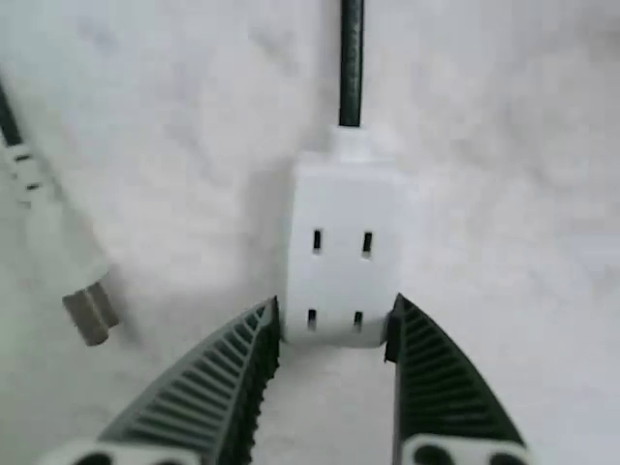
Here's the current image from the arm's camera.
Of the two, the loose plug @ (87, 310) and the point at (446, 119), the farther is the loose plug @ (87, 310).
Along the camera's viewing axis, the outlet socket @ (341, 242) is 0.11 meters out.
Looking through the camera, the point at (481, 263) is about 0.11 meters away.
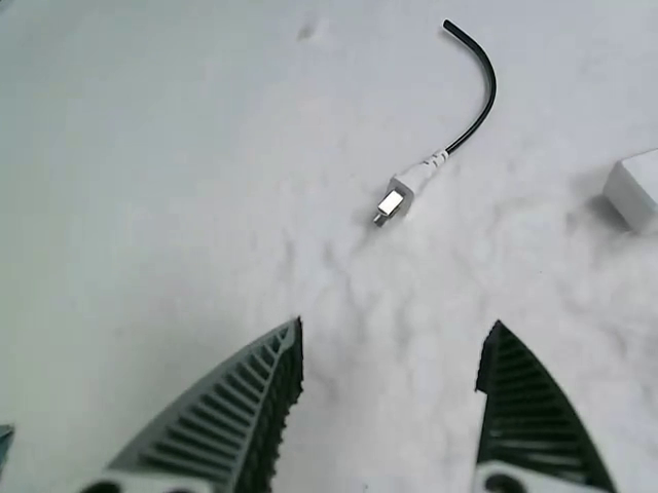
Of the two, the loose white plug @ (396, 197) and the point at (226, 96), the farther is the point at (226, 96).
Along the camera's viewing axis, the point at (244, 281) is 0.20 meters out.
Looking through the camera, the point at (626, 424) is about 0.15 meters away.
